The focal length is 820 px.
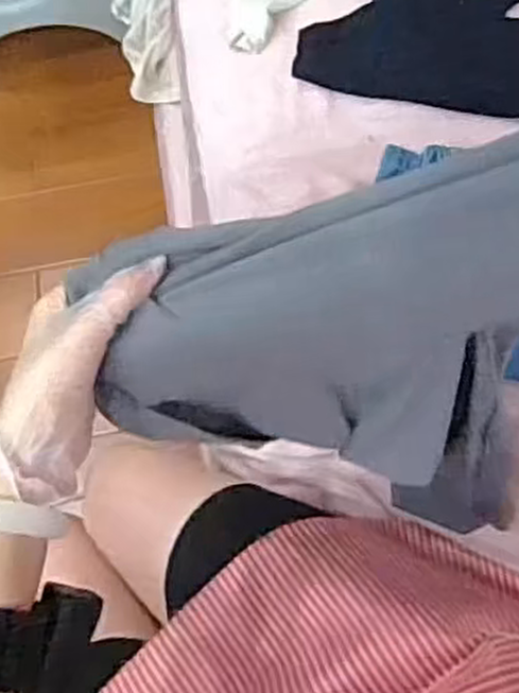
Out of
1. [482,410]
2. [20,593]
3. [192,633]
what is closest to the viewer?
[20,593]

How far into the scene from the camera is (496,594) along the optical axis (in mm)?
637

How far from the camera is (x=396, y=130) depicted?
0.823m

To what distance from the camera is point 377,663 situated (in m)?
0.572

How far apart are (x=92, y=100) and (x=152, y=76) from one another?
36.1 centimetres

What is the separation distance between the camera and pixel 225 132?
84.1 cm

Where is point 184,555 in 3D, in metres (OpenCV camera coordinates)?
(-0.064, 0.176, 0.749)

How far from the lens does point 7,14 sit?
1328 mm

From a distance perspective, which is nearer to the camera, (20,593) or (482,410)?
(20,593)

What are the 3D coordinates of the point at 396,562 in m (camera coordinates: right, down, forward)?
(0.104, 0.159, 0.648)

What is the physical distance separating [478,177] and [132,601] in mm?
475

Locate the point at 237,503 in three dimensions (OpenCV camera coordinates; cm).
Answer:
(-1.9, 13.3, 75.0)

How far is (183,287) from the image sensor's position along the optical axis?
479 millimetres

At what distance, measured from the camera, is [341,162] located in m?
0.811

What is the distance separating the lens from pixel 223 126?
0.842 meters

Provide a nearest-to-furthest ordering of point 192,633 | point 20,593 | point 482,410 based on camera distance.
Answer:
point 20,593 → point 482,410 → point 192,633

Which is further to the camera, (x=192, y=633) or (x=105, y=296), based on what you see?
(x=192, y=633)

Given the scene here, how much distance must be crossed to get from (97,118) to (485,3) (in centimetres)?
74.3

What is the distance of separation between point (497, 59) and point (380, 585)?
556mm

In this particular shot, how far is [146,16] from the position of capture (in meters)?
1.005

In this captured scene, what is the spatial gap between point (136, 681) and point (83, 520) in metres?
0.154

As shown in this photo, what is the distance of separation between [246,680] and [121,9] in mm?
839
